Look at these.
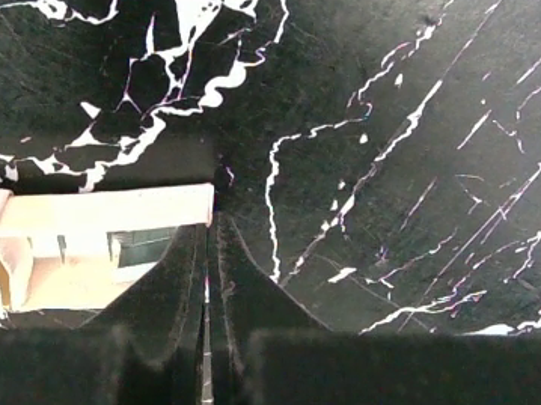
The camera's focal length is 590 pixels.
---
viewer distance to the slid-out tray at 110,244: 5.9 in
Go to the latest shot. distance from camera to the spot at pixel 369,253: 6.7 in
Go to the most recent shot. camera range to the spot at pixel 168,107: 5.0 in
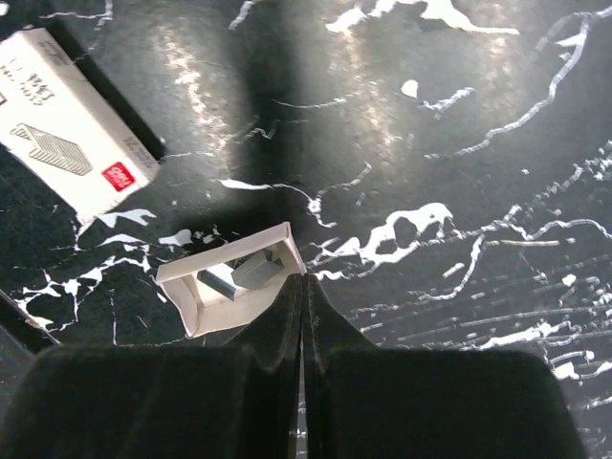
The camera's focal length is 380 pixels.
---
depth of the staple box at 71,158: 4.7 in
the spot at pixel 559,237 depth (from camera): 6.9 in
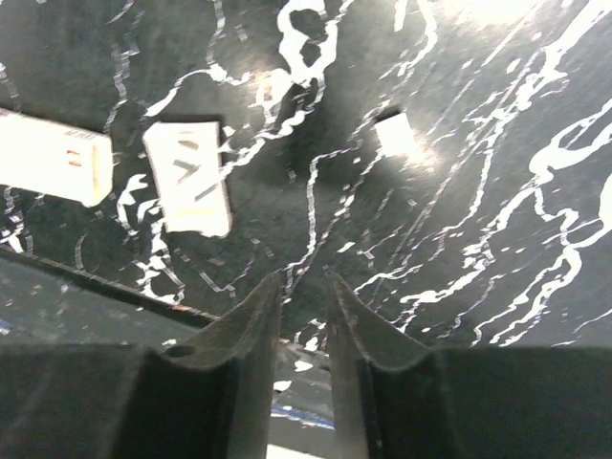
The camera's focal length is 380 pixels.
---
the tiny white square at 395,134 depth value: 6.6 in
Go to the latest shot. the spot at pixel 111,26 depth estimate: 6.0 in
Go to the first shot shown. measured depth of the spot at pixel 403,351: 1.4 in
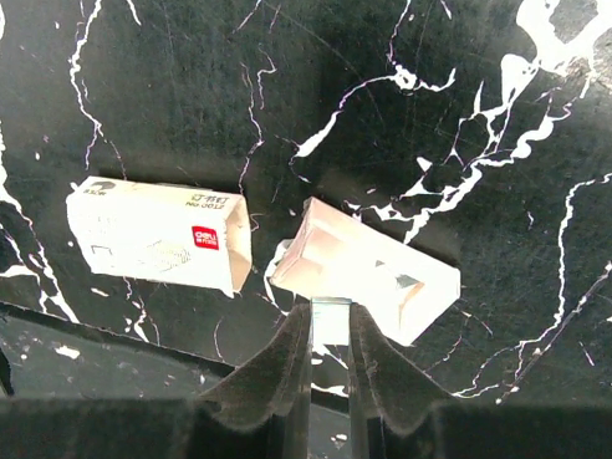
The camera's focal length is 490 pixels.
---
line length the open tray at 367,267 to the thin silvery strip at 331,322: 0.8 in
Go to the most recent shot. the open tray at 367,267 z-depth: 6.1 in
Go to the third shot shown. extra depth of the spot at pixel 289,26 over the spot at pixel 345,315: 1.9 in
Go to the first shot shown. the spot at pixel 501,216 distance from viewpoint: 6.3 in
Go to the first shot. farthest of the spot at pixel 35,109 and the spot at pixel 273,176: the spot at pixel 273,176
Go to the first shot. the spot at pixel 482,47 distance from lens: 4.8 in
